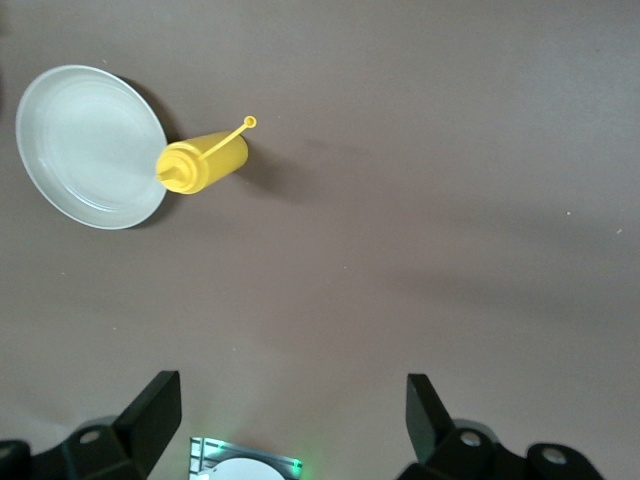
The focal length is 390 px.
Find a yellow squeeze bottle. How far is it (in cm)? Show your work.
Position in the image: (190, 164)
Endpoints: (201, 136), (217, 179)
Apparent span = √((217 − 201)² + (179 − 136)²) = 46 px
Actual span ≈ 4.4 cm
Depth = focal length × actual span / apparent span = 390 × 4.4 / 46 = 37.3 cm
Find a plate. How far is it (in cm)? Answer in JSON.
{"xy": [92, 140], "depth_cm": 48.7}
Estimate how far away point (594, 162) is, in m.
0.433
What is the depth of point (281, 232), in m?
0.506
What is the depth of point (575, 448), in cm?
57.2
